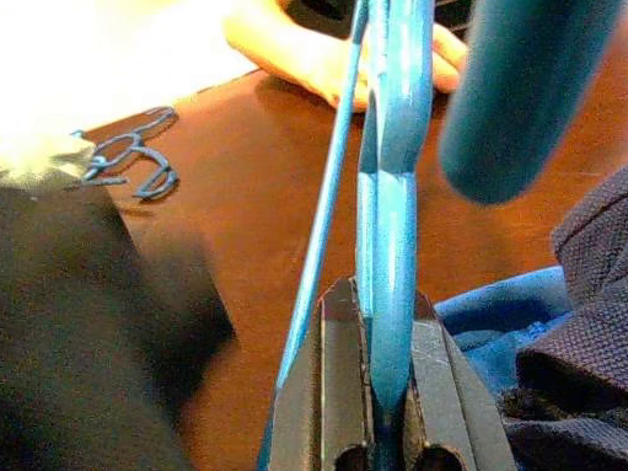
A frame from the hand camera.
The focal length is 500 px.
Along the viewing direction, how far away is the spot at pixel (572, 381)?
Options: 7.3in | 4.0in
4.0in
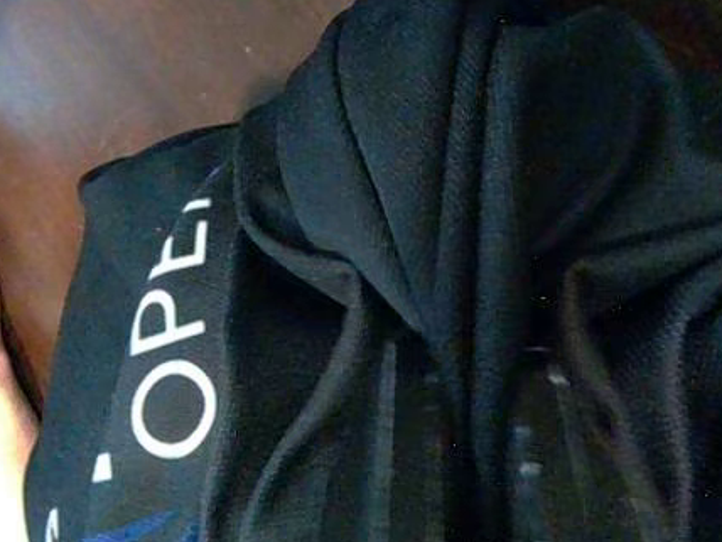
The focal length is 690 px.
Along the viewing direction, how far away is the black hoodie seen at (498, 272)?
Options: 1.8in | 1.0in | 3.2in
3.2in
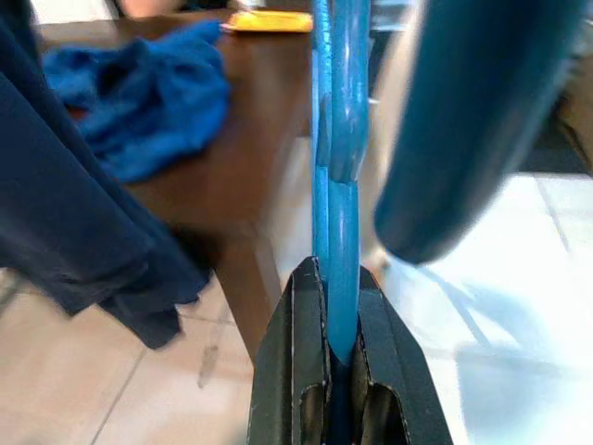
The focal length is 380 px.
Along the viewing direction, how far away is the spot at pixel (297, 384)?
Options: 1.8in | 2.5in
2.5in
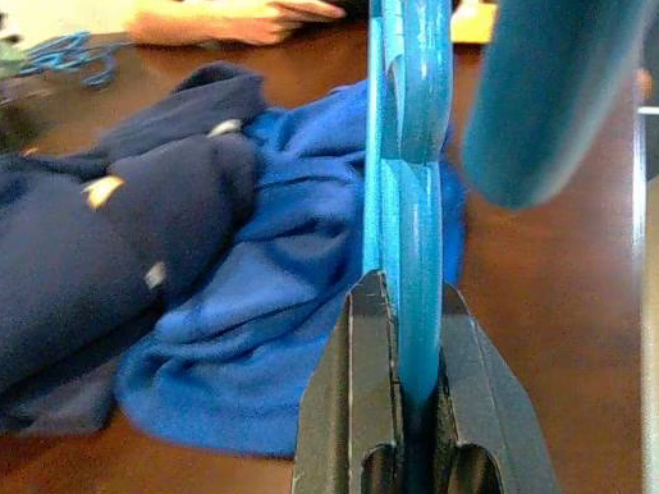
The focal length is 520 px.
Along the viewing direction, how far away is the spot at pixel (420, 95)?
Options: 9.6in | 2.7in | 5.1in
2.7in
